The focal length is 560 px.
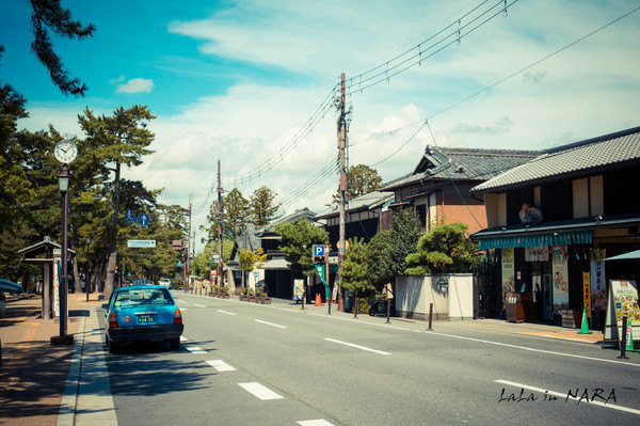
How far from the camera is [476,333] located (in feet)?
63.7

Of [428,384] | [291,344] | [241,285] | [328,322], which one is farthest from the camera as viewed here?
[241,285]

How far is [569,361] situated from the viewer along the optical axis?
12.4 meters

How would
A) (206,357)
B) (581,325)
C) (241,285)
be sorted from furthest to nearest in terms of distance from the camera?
(241,285) > (581,325) > (206,357)

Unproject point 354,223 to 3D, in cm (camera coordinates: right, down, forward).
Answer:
(288, 89, 4666)

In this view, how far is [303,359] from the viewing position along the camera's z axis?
12586 mm

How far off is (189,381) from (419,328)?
42.2 feet

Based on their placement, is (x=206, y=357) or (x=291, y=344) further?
(x=291, y=344)

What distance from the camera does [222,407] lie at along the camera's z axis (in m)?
7.98

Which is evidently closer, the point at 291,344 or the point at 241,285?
the point at 291,344

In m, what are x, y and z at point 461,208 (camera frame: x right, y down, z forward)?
(8.22, -0.25, 32.69)

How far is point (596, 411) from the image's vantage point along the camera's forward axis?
7.56 m

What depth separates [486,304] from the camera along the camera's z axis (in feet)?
86.1

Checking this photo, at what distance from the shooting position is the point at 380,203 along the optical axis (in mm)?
41000

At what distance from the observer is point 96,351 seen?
14.8 metres

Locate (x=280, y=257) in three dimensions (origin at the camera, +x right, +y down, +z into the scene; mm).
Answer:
(-4424, 4955, 62125)

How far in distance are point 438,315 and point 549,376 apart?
50.1 feet

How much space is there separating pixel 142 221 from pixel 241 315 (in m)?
22.5

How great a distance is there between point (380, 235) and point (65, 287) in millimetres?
17044

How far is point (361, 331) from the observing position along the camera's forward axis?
19484 millimetres

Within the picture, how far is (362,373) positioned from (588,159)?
14.5 metres

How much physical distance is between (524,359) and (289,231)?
34202 mm

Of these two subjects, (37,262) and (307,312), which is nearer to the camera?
(37,262)
